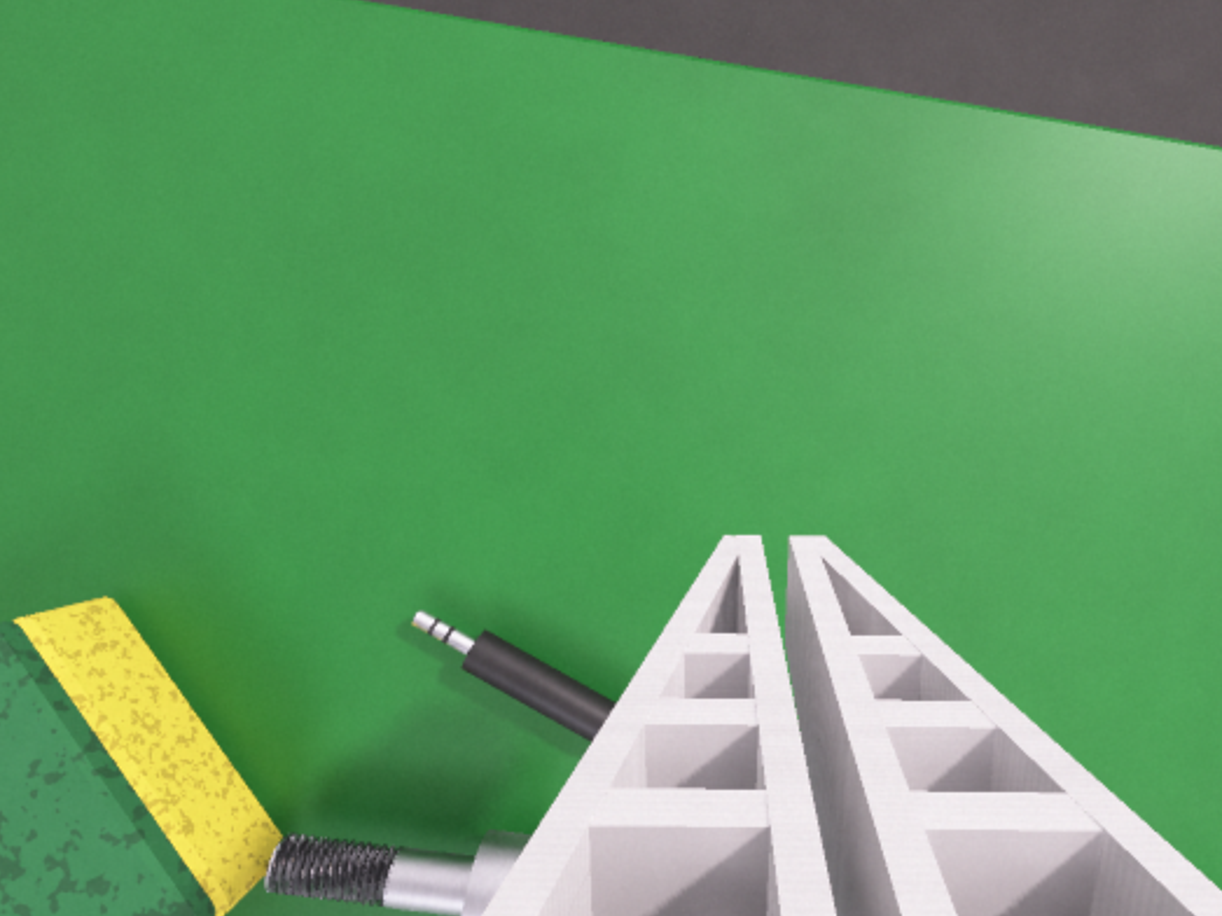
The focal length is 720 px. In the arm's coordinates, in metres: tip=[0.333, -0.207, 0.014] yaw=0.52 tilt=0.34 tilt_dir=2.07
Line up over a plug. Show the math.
Plug: pixel (524, 676)
Going straight down, the gripper lands at: (743, 538)
Gap right in the image ≈ -0.044 m
Gap up in the image ≈ -0.027 m
Image right, in the arm's axes = (cos(yaw), sin(yaw)) = (cos(0.52), sin(0.52)) = (0.868, 0.497)
Image up, in the arm's axes = (-sin(yaw), cos(yaw)) = (-0.497, 0.868)
Move = gap right · image right + gap up · image up = -0.044 · (0.868, 0.497) + (-0.027) · (-0.497, 0.868) = (-0.025, -0.045) m
New position = tip + move = (0.333, -0.207) + (-0.025, -0.045) = (0.308, -0.252) m
Length of the move = √((-0.025)² + (-0.045)²) = 0.051 m
Lined up to begin with (within 0.02 m)? 0.051 ≥ 0.02, so no
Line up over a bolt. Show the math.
Bolt: pixel (396, 875)
Going straight down, the gripper lands at: (743, 538)
Gap right in the image ≈ -0.065 m
Gap up in the image ≈ -0.062 m
Image right, in the arm's axes = (cos(yaw), sin(yaw)) = (cos(0.52), sin(0.52)) = (0.868, 0.497)
Image up, in the arm's axes = (-sin(yaw), cos(yaw)) = (-0.497, 0.868)
Move = gap right · image right + gap up · image up = -0.065 · (0.868, 0.497) + (-0.062) · (-0.497, 0.868) = (-0.026, -0.086) m
New position = tip + move = (0.333, -0.207) + (-0.026, -0.086) = (0.307, -0.293) m
Length of the move = √((-0.026)² + (-0.086)²) = 0.090 m
Lined up to begin with (within 0.02 m)? 0.090 ≥ 0.02, so no
